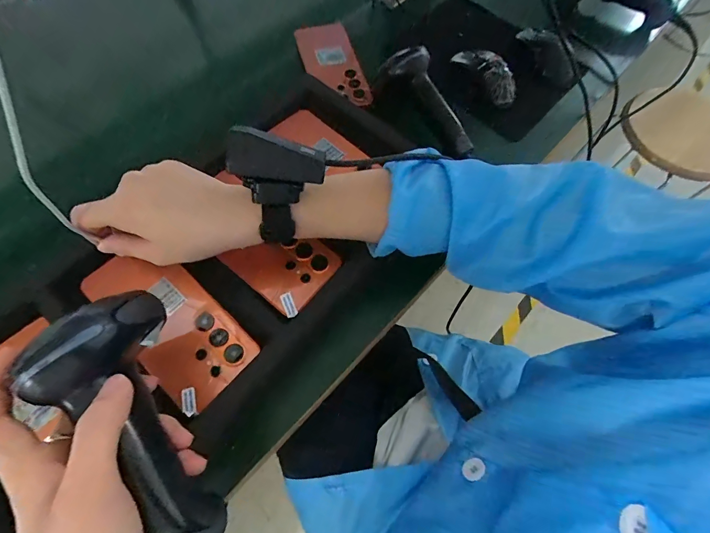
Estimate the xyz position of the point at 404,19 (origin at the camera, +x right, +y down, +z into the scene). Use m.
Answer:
(0.088, -0.433, 0.606)

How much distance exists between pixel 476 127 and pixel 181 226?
0.411 meters

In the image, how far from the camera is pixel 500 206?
0.939 ft

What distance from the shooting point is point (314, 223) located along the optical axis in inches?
11.19

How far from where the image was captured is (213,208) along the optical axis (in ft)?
0.886

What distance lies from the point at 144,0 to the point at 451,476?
61.35 inches

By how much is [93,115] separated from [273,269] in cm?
160.9

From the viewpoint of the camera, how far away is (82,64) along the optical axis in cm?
127.5

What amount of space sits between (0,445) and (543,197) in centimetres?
38.1

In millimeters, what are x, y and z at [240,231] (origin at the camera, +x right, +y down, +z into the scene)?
(-94, -29, 283)

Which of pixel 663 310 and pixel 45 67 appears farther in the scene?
pixel 45 67

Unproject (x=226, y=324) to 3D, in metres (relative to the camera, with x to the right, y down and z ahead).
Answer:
(-0.115, 0.052, 0.309)

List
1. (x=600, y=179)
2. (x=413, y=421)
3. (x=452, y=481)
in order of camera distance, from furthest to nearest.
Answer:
(x=413, y=421) → (x=452, y=481) → (x=600, y=179)

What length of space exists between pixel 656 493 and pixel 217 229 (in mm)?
314

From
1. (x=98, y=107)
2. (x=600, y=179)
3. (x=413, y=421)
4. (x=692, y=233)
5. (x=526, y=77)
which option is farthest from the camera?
(x=98, y=107)

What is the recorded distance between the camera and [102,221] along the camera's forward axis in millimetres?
264

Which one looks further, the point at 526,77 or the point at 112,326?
the point at 526,77

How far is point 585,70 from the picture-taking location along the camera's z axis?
1.694ft

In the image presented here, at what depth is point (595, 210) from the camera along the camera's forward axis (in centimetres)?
26.2

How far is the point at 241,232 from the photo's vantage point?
283mm

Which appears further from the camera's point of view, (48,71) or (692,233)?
(48,71)

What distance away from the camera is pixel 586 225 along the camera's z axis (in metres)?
0.260

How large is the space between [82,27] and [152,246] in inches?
56.07
